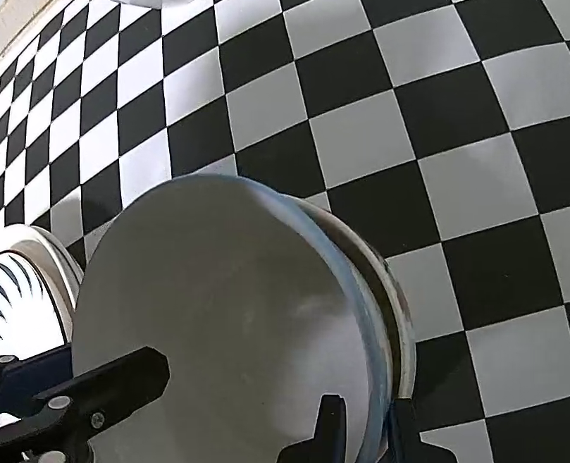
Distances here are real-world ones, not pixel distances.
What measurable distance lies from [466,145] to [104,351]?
163 mm

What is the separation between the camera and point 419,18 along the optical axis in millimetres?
189

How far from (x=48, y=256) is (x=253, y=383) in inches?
5.86

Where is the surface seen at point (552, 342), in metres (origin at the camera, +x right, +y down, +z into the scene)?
(0.103, 0.041, 0.142)

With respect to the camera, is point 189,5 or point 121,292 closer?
point 121,292

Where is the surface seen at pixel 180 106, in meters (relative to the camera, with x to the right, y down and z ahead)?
(-0.063, -0.075, 0.247)

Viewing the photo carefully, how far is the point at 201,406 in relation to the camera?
6.14 inches

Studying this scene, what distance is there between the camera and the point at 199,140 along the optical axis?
23.5 cm

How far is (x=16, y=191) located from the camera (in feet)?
1.089

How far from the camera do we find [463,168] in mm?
169

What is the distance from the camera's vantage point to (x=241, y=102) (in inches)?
8.91

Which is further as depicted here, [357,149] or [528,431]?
[357,149]

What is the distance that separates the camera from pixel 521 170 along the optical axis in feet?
0.517

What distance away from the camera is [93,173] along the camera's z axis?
277mm

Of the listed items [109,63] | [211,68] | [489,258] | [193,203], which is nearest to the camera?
[193,203]

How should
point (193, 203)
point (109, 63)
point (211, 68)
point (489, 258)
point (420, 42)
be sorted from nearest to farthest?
1. point (193, 203)
2. point (489, 258)
3. point (420, 42)
4. point (211, 68)
5. point (109, 63)

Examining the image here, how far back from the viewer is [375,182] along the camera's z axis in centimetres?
18.5

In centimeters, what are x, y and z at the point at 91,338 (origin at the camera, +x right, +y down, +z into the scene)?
(-7.1, 3.5, 14.2)

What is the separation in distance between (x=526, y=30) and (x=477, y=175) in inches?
3.10

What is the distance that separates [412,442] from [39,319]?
0.262 meters

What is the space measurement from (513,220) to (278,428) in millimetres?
124

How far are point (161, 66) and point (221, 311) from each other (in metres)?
0.180

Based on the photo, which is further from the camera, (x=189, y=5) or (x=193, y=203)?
(x=189, y=5)
